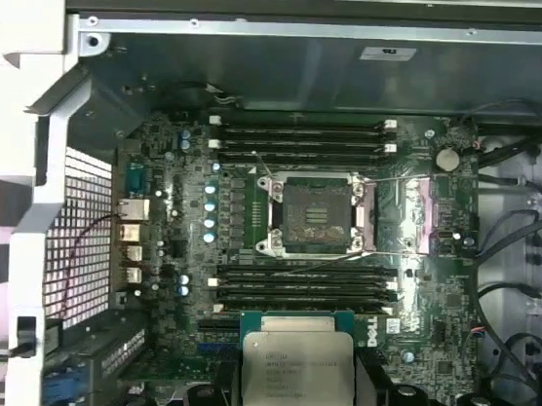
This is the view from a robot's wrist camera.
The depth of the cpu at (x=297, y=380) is 14.1 cm.
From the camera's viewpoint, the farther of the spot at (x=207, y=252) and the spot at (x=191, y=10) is the spot at (x=207, y=252).
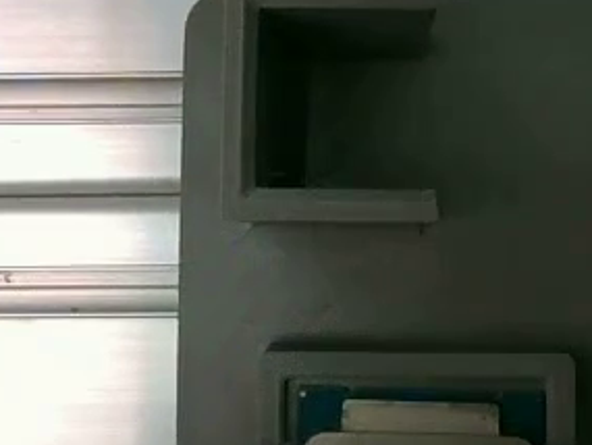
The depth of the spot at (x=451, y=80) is 16.1 cm.
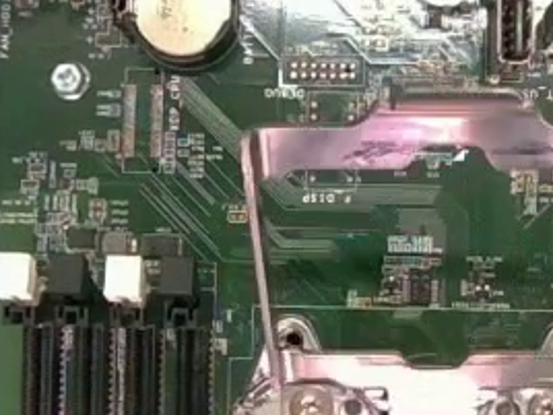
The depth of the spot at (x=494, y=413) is 15.6 cm.
